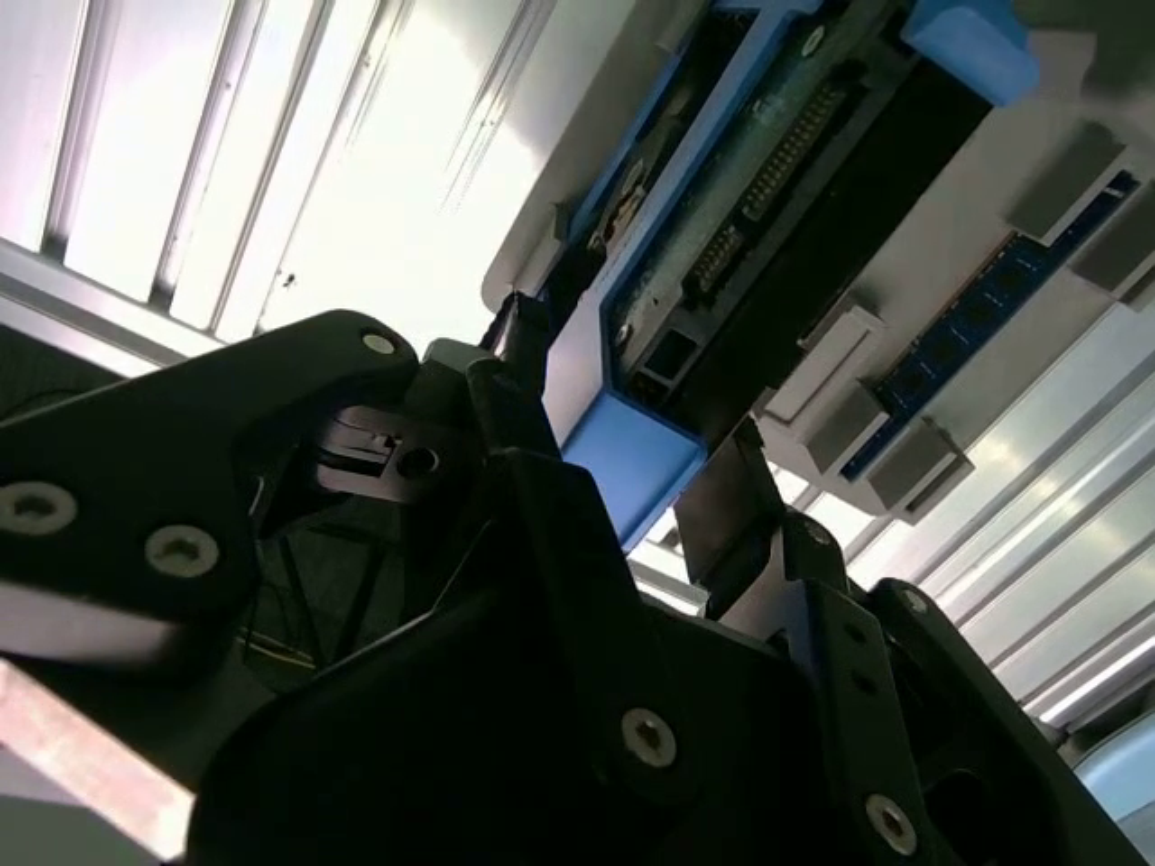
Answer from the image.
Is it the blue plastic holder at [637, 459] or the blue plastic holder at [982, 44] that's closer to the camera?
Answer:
the blue plastic holder at [982, 44]
